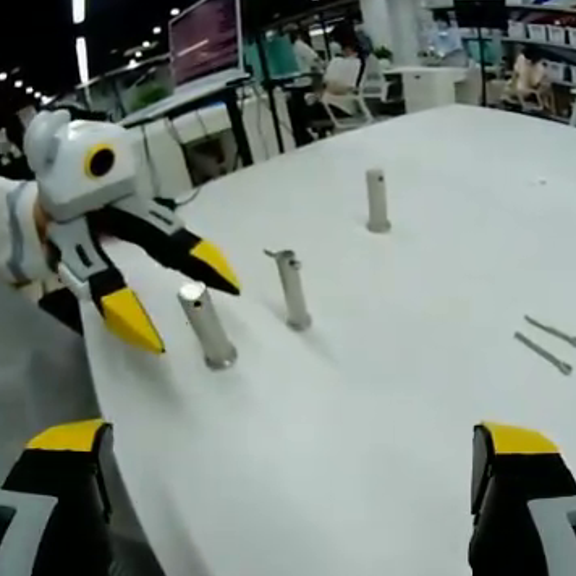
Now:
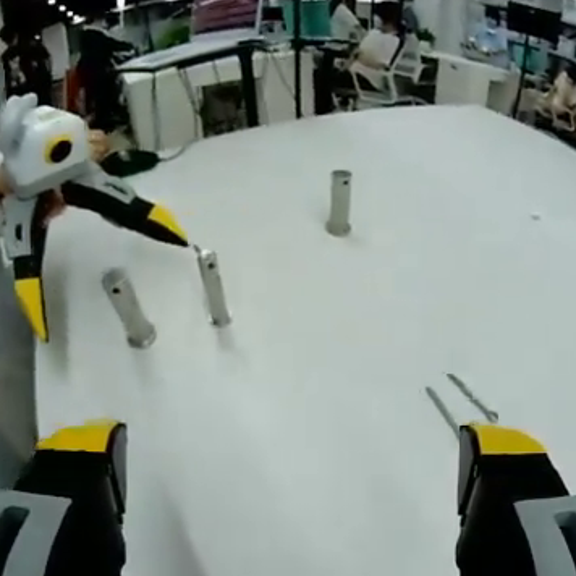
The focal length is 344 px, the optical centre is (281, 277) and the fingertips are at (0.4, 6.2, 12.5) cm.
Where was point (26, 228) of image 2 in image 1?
[89, 247]
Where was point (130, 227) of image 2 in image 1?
[173, 266]
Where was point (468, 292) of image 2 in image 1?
[513, 252]
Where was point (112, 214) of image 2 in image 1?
[156, 250]
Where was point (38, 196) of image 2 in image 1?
[85, 216]
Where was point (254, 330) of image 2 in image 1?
[334, 329]
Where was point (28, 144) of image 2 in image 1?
[63, 158]
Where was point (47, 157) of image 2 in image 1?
[87, 170]
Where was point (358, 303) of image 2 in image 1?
[423, 282]
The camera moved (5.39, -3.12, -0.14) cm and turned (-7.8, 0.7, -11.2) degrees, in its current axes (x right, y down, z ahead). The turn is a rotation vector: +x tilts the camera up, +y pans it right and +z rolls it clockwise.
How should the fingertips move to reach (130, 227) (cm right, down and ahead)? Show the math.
In image 1: (173, 266)
Lens distortion: too large to triangulate
Depth: about 29.4 cm
Right of the camera: about -14.0 cm
Down from the camera: about -4.7 cm
Offset = (right, down, depth) - fingertips = (-14.0, -4.7, 29.4) - (0.4, 6.2, 12.5) = (-14.4, -10.9, 16.9) cm
Between the fingers? no
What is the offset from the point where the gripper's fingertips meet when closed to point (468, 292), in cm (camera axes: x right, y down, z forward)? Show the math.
In image 1: (513, 252)
Lens distortion: too large to triangulate
Depth: about 27.5 cm
Right of the camera: about 16.6 cm
Down from the camera: about 1.3 cm
Offset = (right, down, depth) - fingertips = (16.6, 1.3, 27.5) - (0.4, 6.2, 12.5) = (16.2, -4.9, 15.0) cm
Between the fingers? no
